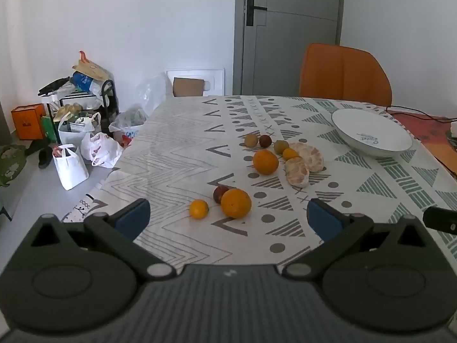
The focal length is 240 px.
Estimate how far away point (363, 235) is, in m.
0.07
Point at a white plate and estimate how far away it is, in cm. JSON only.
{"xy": [368, 131], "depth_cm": 52.6}
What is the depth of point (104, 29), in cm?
160.3
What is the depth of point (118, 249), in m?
0.07
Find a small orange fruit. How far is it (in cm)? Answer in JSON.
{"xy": [236, 202], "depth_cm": 29.8}
